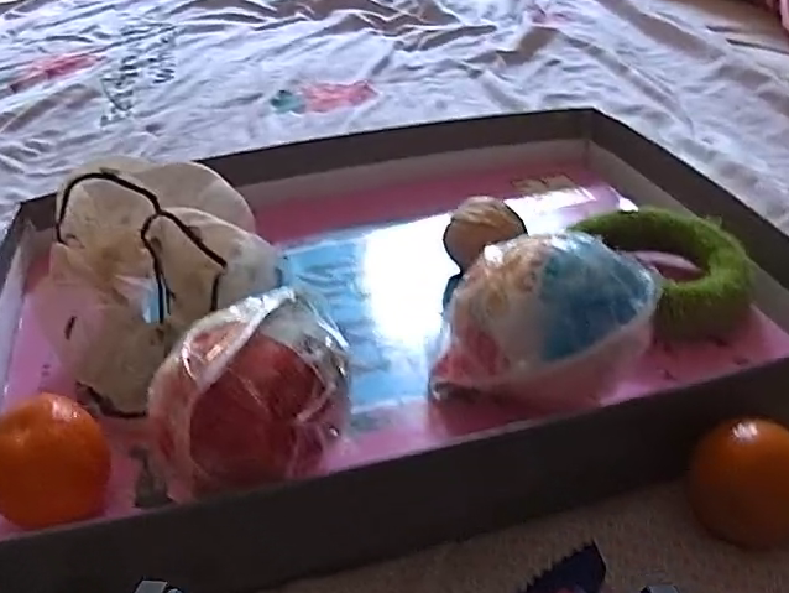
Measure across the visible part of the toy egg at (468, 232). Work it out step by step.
True size ≈ 3.0 cm
Endpoints: (445, 247), (509, 207)
Apparent size = √((509 - 445)² + (247 - 207)²) = 75 px
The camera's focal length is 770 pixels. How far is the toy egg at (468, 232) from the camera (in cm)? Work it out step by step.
Distance from the camera = focal length × true size / apparent size = 770 × 3.0 / 75 = 30.8 cm
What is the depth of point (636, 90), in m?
0.50
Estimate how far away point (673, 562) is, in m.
0.20
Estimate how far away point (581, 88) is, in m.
0.51
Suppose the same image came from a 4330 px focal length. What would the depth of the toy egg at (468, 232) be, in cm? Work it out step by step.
Distance from the camera = focal length × true size / apparent size = 4330 × 3.0 / 75 = 173.2 cm
